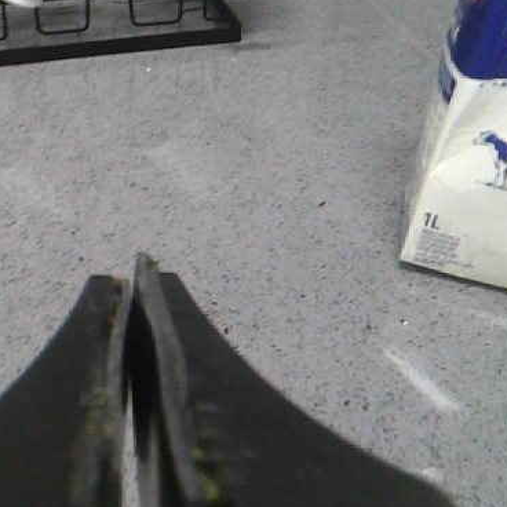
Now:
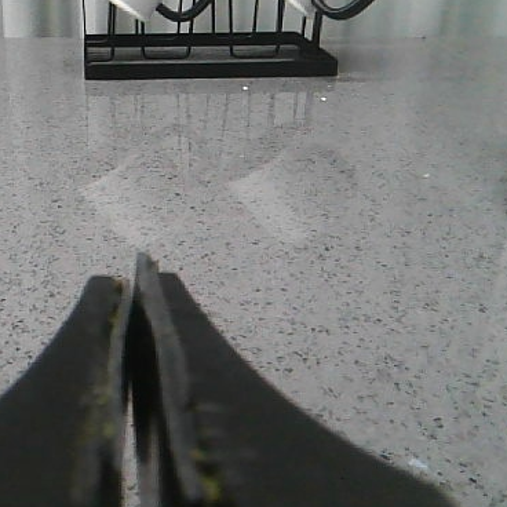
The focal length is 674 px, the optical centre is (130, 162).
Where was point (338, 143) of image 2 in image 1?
[240, 159]
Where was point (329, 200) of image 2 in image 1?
[231, 254]
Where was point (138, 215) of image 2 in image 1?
[43, 299]
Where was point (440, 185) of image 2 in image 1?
[335, 218]
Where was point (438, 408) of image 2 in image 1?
out of view
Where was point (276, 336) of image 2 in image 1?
hidden
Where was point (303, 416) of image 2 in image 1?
on the gripper
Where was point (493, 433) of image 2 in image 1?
out of view
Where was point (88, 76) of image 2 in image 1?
out of view
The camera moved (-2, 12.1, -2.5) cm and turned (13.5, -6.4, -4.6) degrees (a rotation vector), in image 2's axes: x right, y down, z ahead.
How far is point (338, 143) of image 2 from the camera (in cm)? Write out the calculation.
In image 1: (240, 159)
Lens distortion: small
With the camera's turn undone = (240, 159) rotated by (-13.5, 6.4, 4.6) degrees = (317, 335)
Shift in y = 335 - 143 = 192 px
Pixels from centre = 335 - 162 = 173 px
Depth = (focal length · move down - pixels from centre · move ahead) / shift = (674 · 12.1 - 173 · (-2.5)) / 192 = (8155.4 - (-432.5)) / 192 = 8587.9 / 192 = 44.7 cm
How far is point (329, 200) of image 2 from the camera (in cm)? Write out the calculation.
In image 1: (231, 254)
Lens distortion: small
With the camera's turn undone = (231, 254) rotated by (-13.5, 6.4, 4.6) degrees = (304, 441)
Shift in y = 441 - 200 = 241 px
Pixels from centre = 441 - 162 = 279 px
Depth = (focal length · move down - pixels from centre · move ahead) / shift = (674 · 12.1 - 279 · (-2.5)) / 241 = (8155.4 - (-697.5)) / 241 = 8852.9 / 241 = 36.7 cm
